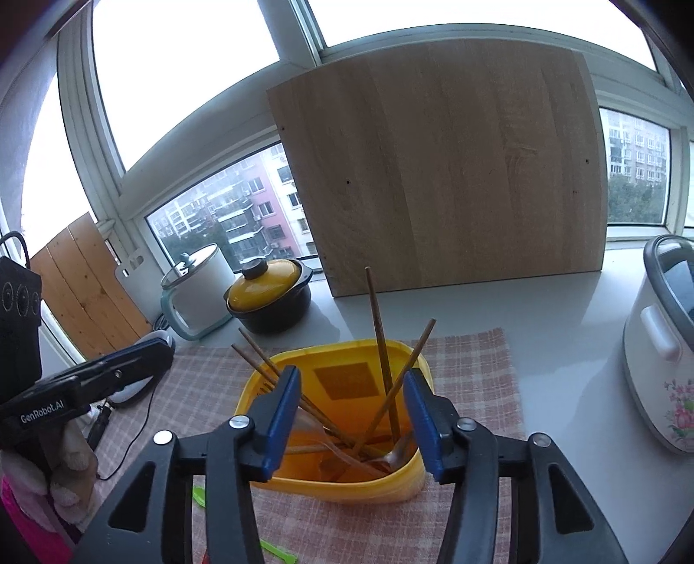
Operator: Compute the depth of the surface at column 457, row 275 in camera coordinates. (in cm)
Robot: 43.7 centimetres.
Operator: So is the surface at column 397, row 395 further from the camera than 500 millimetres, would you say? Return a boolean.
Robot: False
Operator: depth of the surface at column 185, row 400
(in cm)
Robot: 40.6 centimetres.
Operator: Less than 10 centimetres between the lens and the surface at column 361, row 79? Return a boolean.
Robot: False
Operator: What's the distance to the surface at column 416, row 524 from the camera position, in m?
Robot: 0.183 metres.
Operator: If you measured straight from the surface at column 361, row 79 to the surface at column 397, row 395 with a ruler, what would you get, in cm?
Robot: 41.9 centimetres.
